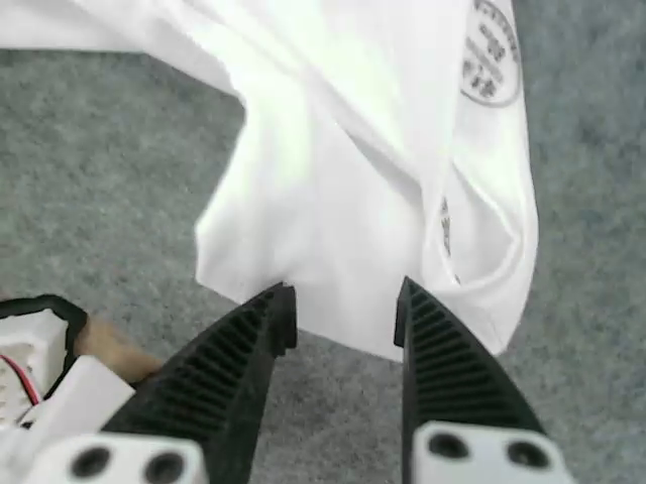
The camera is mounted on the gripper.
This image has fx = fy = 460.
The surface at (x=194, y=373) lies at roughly 0.095 meters from the camera.
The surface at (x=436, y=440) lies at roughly 0.076 meters from the camera.
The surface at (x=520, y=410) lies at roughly 0.086 meters from the camera.
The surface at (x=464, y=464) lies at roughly 0.071 meters from the camera.
